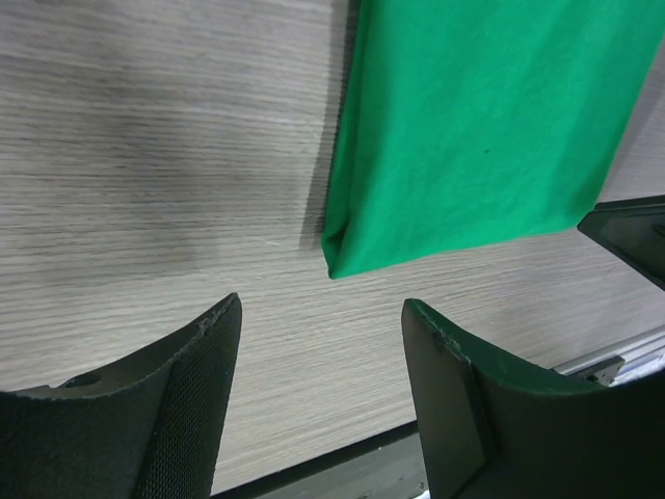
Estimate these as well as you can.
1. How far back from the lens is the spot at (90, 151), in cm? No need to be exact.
12 centimetres
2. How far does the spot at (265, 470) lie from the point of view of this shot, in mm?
258 millimetres
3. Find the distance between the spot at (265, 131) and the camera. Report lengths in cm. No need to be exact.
15 centimetres
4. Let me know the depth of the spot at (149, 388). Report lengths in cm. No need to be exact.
7 centimetres
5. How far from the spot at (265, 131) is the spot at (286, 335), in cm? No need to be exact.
10 centimetres
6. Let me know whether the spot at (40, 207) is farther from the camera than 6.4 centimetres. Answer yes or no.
Yes
